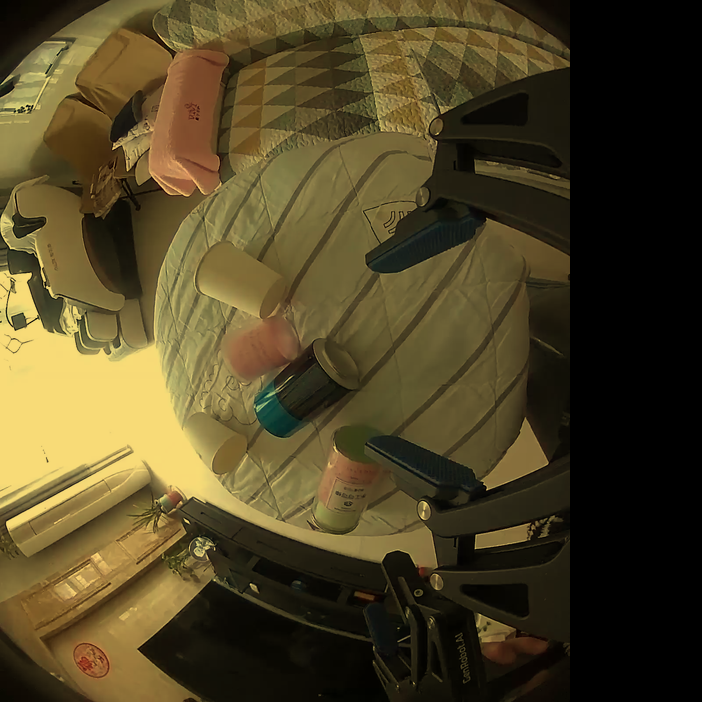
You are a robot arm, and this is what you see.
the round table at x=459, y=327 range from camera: 9.0 inches
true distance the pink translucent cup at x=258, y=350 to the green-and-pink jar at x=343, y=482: 6.5 inches
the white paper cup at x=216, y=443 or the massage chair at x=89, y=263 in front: the white paper cup
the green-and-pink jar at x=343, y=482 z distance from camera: 10.1 inches
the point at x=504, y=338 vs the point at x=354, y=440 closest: the point at x=504, y=338
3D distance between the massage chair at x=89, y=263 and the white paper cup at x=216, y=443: 60.3 inches
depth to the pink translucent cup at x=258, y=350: 11.1 inches
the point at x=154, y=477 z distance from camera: 84.2 inches
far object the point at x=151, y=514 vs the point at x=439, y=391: the point at x=151, y=514
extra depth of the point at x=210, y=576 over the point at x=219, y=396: 38.7 inches
